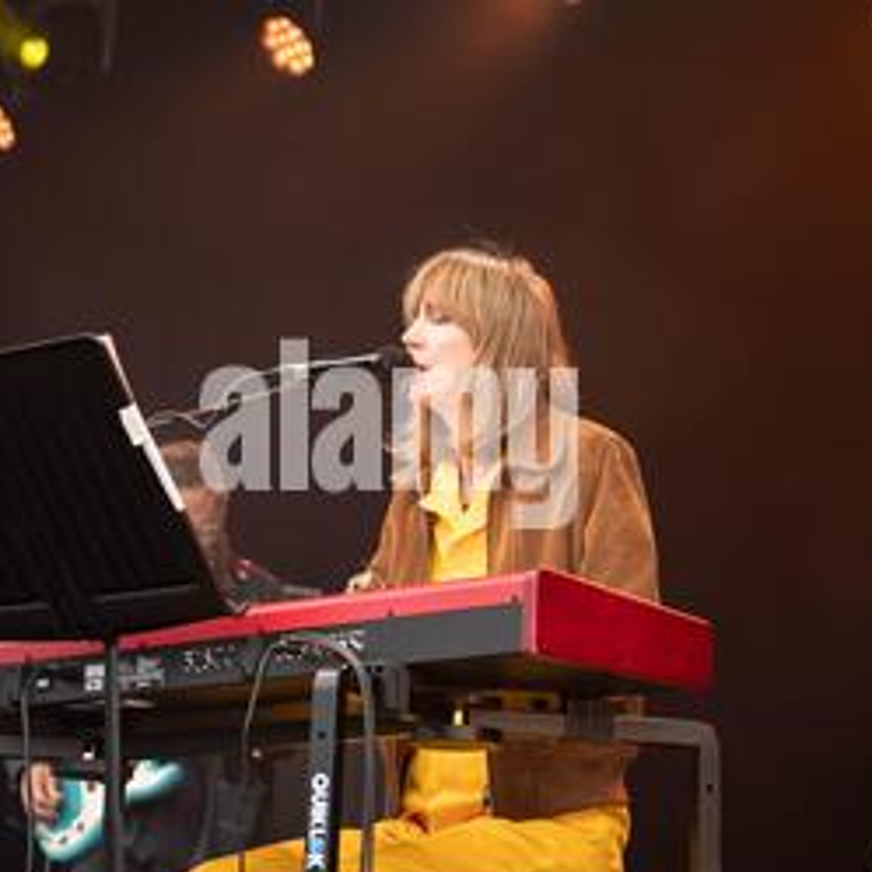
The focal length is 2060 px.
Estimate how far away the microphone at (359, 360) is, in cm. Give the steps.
Edge pixels: (267, 373), (404, 350)
Real size across the line of sight ≈ 20.2 cm
Size in pixels = √((404 - 267)² + (373 - 350)²) = 139 px
Depth = focal length × real size / size in pixels = 2060 × 20.2 / 139 = 299.4 cm
